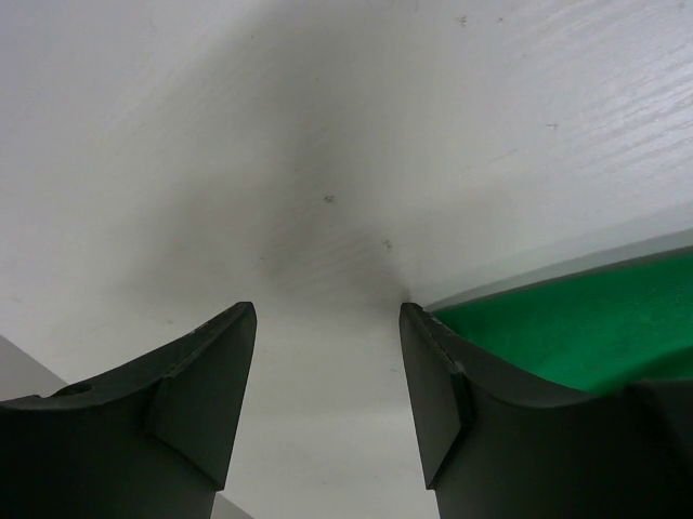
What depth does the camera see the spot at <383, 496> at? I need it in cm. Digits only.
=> 24.5
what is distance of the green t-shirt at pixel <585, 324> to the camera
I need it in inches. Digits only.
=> 5.4
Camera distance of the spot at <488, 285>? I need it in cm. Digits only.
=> 14.1
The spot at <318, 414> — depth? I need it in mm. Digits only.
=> 205
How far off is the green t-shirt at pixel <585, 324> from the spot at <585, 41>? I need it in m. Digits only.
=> 0.087
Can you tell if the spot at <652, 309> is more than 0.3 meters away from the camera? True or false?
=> False.
